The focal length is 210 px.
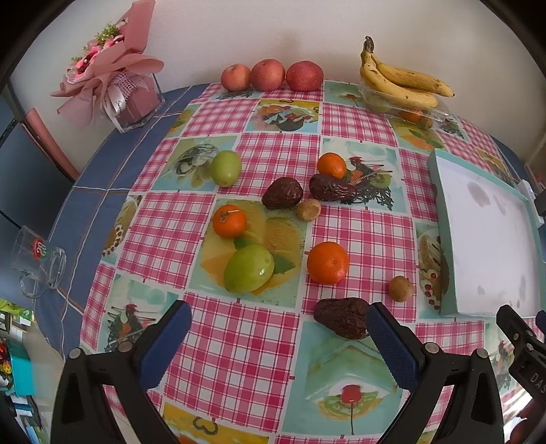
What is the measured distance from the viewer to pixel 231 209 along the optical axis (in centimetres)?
20.5

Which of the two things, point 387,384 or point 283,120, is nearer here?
point 387,384

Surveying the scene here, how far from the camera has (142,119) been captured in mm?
366

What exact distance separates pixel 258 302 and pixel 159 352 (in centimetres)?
13.0

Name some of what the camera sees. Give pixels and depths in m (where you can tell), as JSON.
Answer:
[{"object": "clear box", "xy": [388, 106]}, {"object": "glass mug", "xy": [36, 261]}, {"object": "pink bouquet box", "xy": [129, 99], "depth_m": 0.301}]

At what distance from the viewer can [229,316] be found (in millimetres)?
189

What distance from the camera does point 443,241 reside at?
18.6 centimetres

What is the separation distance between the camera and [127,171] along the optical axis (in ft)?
0.991

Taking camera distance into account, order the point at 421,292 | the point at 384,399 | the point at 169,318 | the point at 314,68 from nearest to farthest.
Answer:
the point at 169,318 → the point at 384,399 → the point at 421,292 → the point at 314,68

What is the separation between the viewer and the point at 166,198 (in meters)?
0.259

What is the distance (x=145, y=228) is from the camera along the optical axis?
9.52 inches

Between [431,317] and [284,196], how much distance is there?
0.205 meters

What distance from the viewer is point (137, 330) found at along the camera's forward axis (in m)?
0.185

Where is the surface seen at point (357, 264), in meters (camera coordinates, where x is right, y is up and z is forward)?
(0.082, -0.025, 0.200)

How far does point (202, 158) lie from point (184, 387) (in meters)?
0.299

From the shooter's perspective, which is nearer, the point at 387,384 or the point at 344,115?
the point at 387,384

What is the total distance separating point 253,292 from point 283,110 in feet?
0.988

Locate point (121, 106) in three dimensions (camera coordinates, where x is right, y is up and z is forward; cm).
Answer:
(-30.6, 26.5, 26.4)
